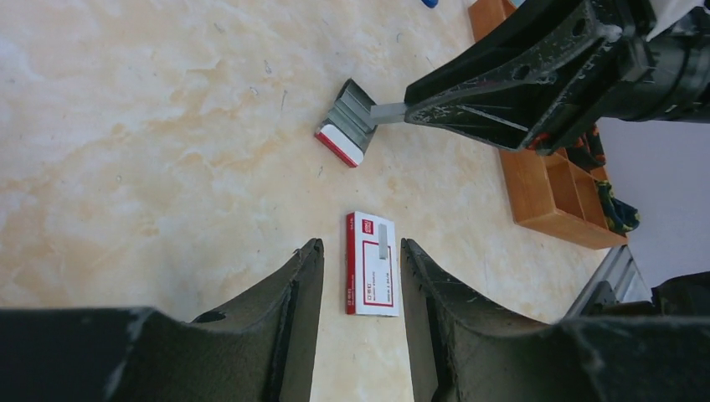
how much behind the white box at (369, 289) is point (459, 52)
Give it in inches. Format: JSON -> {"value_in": 9.4}
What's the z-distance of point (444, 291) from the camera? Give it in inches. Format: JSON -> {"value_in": 3.6}
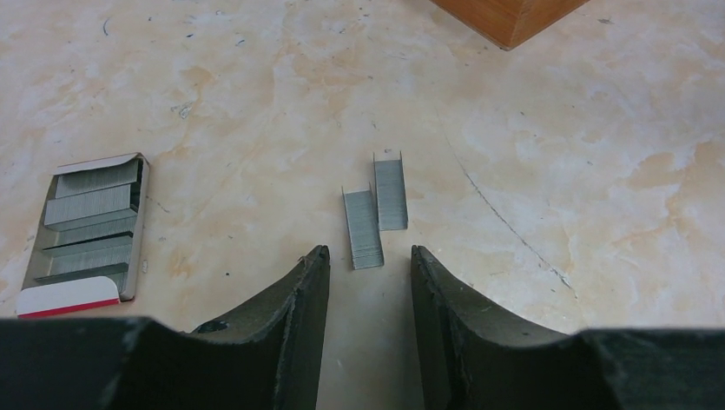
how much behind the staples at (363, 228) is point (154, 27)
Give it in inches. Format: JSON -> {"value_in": 3.0}
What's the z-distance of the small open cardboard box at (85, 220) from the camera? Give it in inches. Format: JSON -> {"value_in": 6.4}
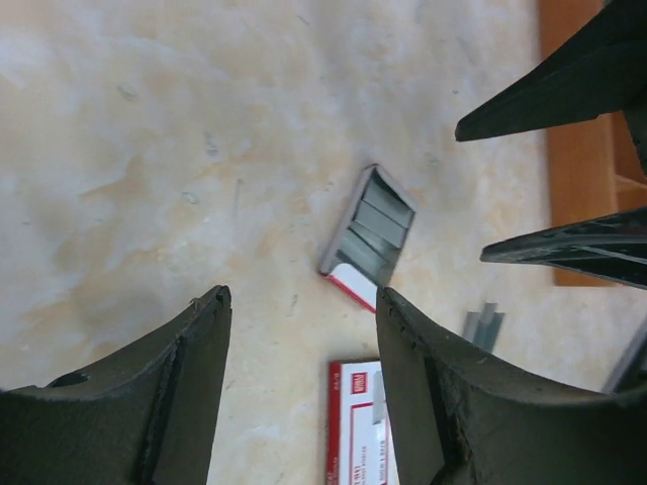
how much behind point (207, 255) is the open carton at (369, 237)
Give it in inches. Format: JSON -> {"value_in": 2.0}
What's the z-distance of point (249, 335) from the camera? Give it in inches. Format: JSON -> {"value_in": 7.5}
